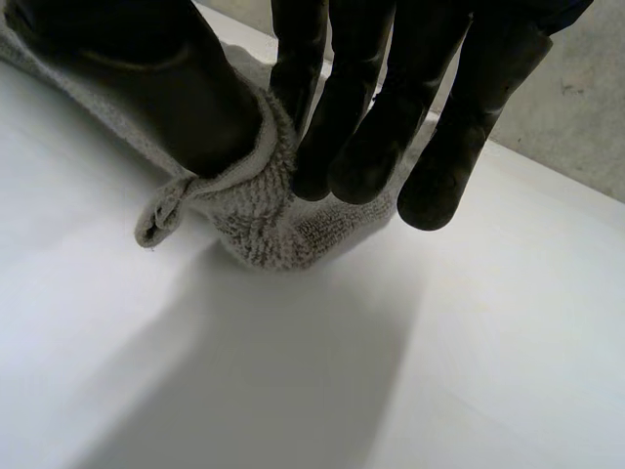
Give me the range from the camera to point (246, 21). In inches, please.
27.5 inches
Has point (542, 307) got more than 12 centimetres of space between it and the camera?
yep
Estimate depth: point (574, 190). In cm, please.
52.9 centimetres
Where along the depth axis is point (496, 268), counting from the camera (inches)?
10.3 inches
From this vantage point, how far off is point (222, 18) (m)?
0.692 metres
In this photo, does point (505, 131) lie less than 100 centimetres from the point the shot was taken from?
yep
